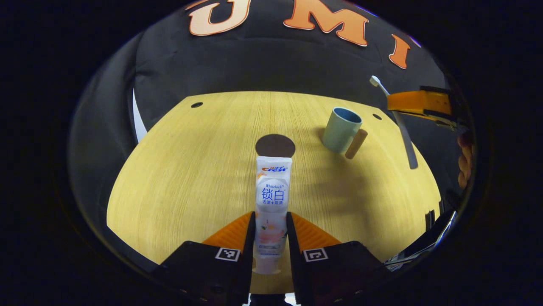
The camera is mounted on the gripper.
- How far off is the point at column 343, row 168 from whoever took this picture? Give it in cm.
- 29.0 cm
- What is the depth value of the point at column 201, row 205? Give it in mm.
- 218 mm
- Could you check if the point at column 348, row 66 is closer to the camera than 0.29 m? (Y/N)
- N
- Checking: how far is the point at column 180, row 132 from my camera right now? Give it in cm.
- 36.6 cm
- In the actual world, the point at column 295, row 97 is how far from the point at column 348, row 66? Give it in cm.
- 32.3 cm
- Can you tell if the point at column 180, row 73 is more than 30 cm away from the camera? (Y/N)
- Y
